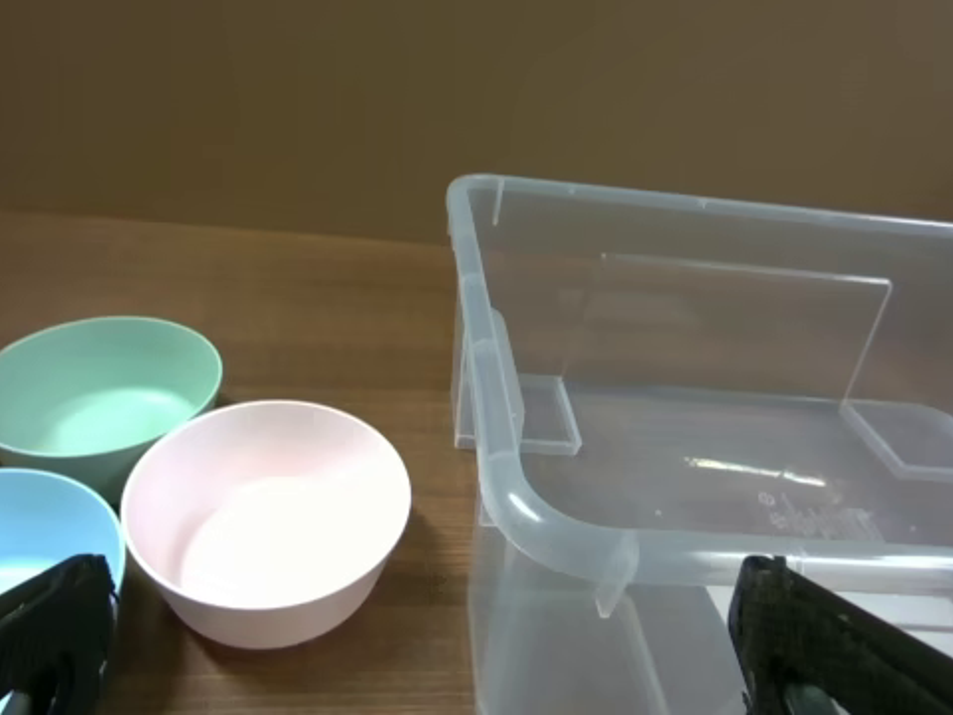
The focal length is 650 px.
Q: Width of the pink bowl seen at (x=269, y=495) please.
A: 4.5 in.
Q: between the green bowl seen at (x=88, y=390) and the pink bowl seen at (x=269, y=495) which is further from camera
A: The green bowl.
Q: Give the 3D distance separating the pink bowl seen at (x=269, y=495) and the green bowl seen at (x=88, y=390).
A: 5.4 in.
